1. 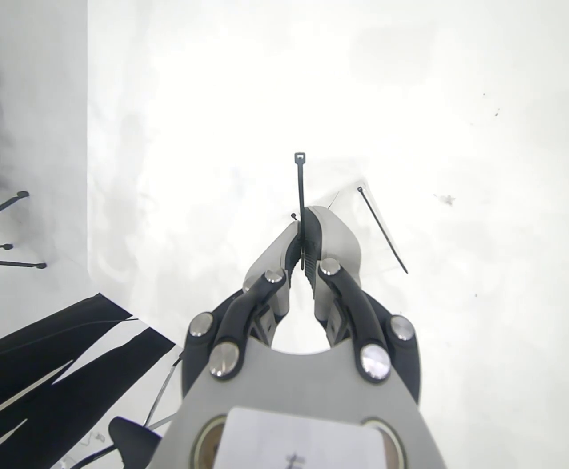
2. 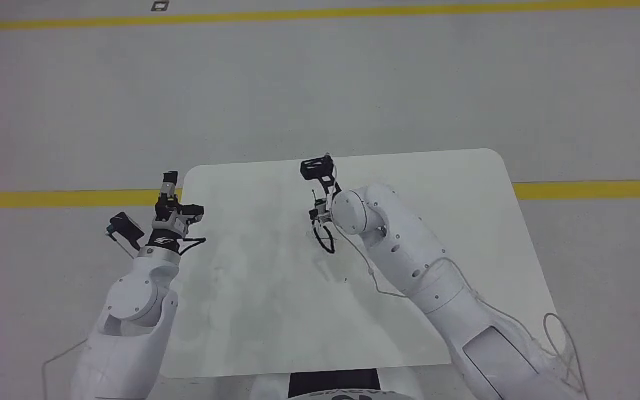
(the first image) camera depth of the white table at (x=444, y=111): 0.182 meters
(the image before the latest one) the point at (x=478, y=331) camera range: 0.213 meters
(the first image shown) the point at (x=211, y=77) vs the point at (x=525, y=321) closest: the point at (x=525, y=321)
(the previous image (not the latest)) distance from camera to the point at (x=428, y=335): 0.229 meters
